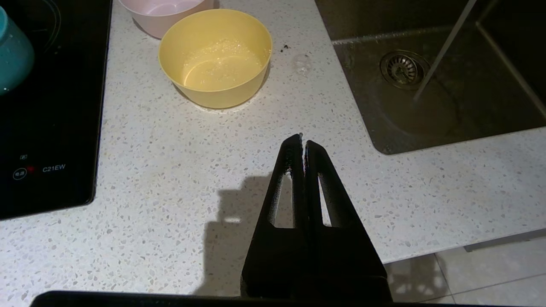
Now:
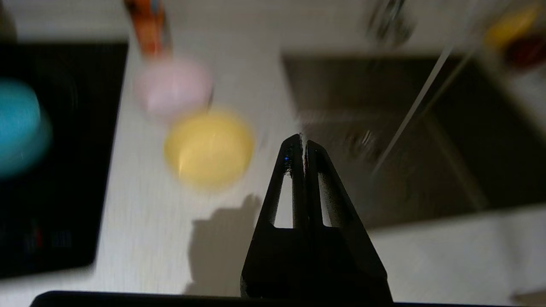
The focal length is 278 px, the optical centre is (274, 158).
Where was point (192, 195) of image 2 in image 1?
[202, 113]
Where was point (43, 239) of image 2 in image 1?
[34, 170]
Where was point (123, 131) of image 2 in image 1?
[116, 50]
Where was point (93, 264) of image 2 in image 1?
[92, 195]
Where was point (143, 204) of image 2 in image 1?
[145, 126]
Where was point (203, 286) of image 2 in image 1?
[223, 213]
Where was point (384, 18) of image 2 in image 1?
out of view
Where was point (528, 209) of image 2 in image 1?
out of view
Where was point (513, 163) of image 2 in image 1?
out of view
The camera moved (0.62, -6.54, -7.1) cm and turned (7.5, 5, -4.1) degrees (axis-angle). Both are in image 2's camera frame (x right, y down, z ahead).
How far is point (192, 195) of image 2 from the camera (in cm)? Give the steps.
Match in image 1: (202, 113)
Lens distortion: small
Corrected for the turn = (202, 113) rotated by (-7.5, -5, 4.1) degrees = (179, 143)
Shift in y = 143 - 195 = -52 px
Pixels from centre = 143 - 158 = -15 px
Depth = (focal length * move down - pixels from centre * move ahead) / shift = (278 * (-6.54) - (-15) * (-7.1)) / (-52) = (-1818.12 - 106.5) / (-52) = -1924.62 / (-52) = 37.0 cm
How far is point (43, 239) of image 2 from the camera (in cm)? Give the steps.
Match in image 1: (34, 170)
Lens distortion: small
Corrected for the turn = (34, 170) rotated by (-7.5, -5, 4.1) degrees = (-17, 190)
Shift in x = -17 - 43 = -60 px
Pixels from centre = -17 - 274 = -291 px
Depth = (focal length * move right - pixels from centre * move ahead) / shift = (278 * 0.62 - (-291) * (-7.1)) / (-60) = (172.36 - 2066.1) / (-60) = -1893.74 / (-60) = 31.6 cm
